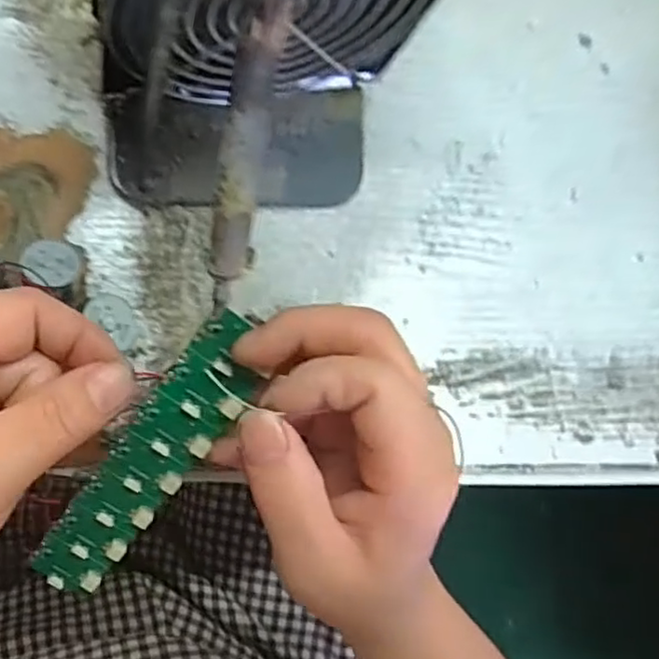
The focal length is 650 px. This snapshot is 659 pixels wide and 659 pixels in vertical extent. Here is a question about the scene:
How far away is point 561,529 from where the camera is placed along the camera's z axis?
970 millimetres

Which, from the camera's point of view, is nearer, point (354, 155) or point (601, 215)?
point (354, 155)

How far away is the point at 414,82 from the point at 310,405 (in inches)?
7.14

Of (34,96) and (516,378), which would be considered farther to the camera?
(516,378)

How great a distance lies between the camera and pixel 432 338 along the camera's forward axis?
12.54 inches

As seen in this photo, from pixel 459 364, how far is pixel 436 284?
37 mm

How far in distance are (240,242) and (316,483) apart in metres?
0.078

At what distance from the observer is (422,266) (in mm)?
322

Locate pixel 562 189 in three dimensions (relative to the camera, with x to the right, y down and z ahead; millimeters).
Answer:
(96, -57, 349)

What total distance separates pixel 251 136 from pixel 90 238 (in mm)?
121

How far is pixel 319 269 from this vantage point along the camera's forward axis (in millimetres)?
305

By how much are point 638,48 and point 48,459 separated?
1.075 feet

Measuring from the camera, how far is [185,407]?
234 mm

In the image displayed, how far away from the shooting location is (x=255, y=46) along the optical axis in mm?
173

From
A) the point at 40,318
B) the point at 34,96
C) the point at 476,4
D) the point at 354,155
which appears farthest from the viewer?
the point at 476,4

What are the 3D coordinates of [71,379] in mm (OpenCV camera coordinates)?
(-80, 15, 189)

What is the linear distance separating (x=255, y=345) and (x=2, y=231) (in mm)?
127

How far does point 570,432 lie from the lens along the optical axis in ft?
1.092

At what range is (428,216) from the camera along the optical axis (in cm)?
32.7

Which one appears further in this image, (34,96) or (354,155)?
(354,155)

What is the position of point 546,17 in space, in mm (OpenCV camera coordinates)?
(88, -134, 363)

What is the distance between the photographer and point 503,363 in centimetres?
32.6

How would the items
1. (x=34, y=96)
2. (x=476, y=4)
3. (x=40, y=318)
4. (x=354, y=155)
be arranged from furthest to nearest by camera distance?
(x=476, y=4) > (x=354, y=155) > (x=34, y=96) > (x=40, y=318)
